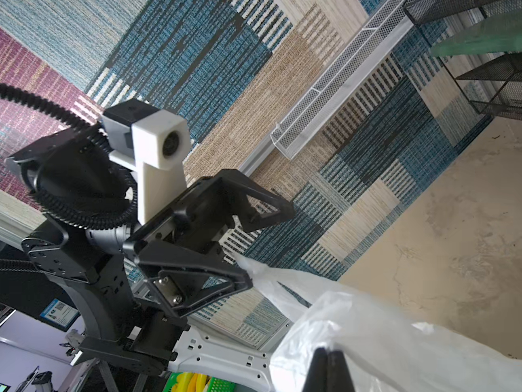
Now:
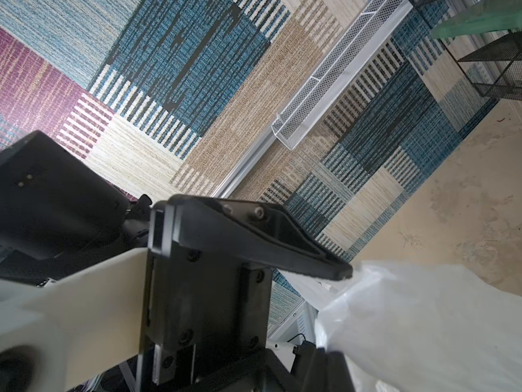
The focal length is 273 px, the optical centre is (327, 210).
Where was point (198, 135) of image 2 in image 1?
[196, 141]
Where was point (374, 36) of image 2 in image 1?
[374, 51]
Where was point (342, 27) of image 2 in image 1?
[343, 41]
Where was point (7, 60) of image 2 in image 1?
[4, 60]
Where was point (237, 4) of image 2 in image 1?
[240, 14]
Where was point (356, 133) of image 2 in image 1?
[354, 144]
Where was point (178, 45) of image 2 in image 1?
[179, 51]
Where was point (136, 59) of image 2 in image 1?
[137, 63]
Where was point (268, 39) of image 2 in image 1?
[270, 50]
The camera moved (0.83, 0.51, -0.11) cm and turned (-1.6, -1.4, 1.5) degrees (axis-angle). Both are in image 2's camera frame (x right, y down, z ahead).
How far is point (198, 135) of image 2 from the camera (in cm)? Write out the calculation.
Match in image 1: (196, 141)
Lens distortion: small
Corrected for the turn = (196, 141) rotated by (1.6, 1.4, -1.5) degrees = (201, 137)
Disparity in x = 201 - 198 = 3 px, too small to triangulate
Estimated depth: about 64.0 cm
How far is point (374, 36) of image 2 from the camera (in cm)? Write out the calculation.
Match in image 1: (374, 51)
Lens distortion: small, but non-square pixels can throw off triangulation
Estimated depth: about 58.2 cm
